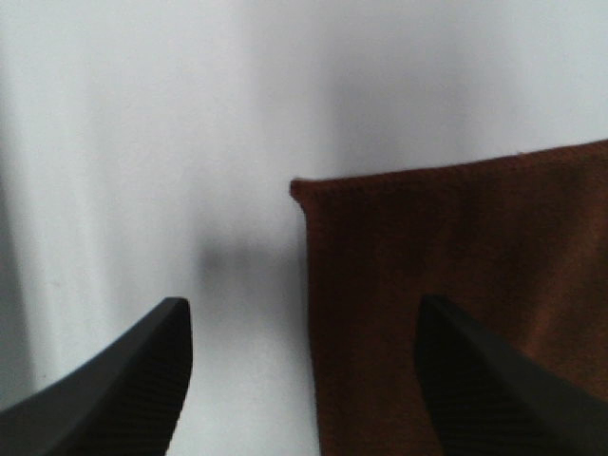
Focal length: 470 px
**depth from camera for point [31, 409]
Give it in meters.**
0.070

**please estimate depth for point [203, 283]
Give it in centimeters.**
15.9

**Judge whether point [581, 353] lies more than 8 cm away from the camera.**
yep

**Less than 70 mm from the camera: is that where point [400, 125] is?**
nope

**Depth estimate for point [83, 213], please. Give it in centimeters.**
15.9

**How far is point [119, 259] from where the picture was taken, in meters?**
0.160

